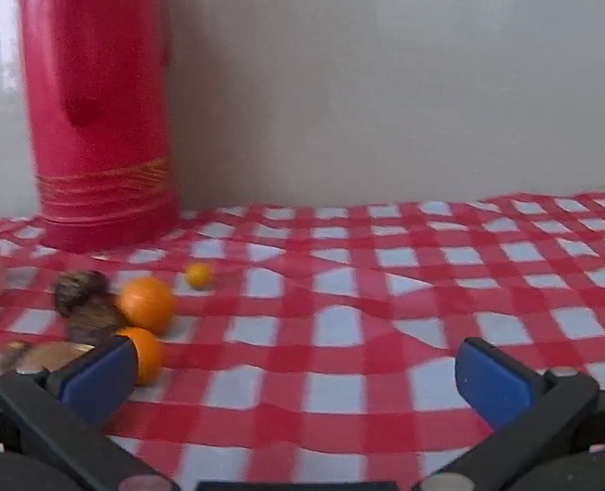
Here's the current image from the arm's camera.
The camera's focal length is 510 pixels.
Prompt: Between the red-and-white checked tablecloth located at <517, 291> and the point at <399, 394>, which is at greater depth?
Response: The red-and-white checked tablecloth located at <517, 291>.

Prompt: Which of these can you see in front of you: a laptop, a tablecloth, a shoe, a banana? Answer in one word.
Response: Tablecloth

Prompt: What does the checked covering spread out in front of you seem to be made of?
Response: Fabric or thin plastic

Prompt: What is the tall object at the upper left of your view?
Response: It is a shiny red container with a handle, like a jug or thermos.

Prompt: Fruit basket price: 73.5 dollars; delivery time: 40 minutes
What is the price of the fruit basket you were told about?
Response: 73.5 dollars

Prompt: Depth-wise, the point at <465, 250> or the point at <518, 213>: which comes first?
Response: The point at <465, 250>.

